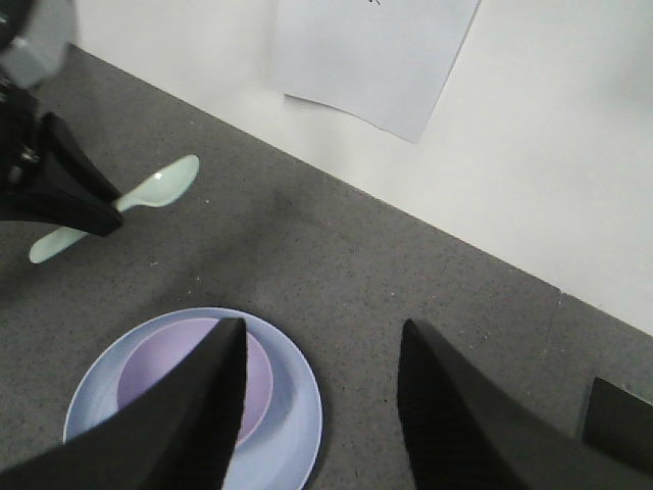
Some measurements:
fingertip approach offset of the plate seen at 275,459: 9.8 in
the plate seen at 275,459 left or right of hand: left
